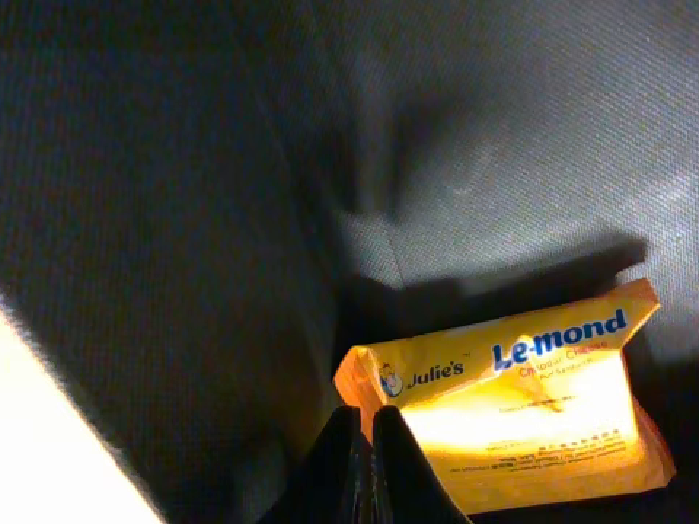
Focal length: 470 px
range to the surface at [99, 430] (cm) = 6.4
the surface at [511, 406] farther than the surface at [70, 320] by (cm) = 5.9
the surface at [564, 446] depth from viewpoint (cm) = 12.1
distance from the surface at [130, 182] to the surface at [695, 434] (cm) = 15.8
